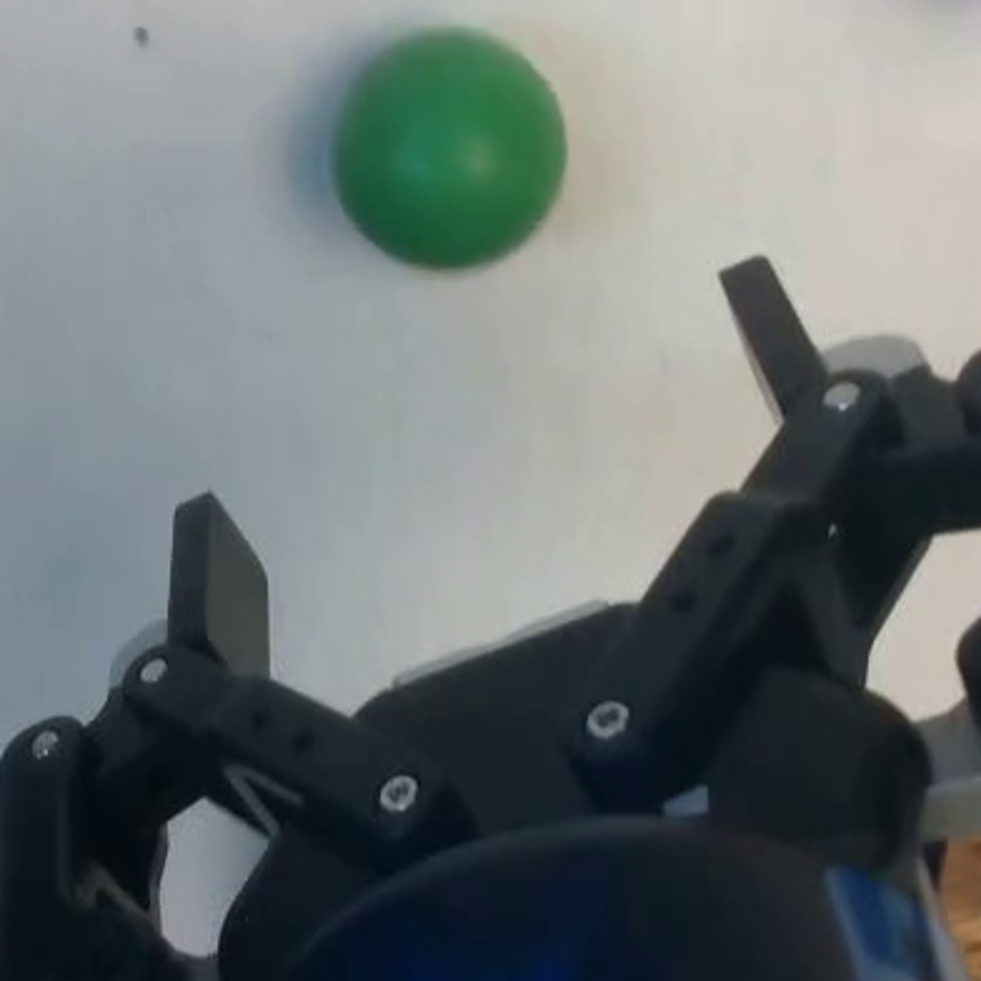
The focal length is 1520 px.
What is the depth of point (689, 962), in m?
0.11
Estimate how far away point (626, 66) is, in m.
0.30
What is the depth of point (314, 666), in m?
0.40
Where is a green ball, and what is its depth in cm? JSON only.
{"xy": [451, 131], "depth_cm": 27.3}
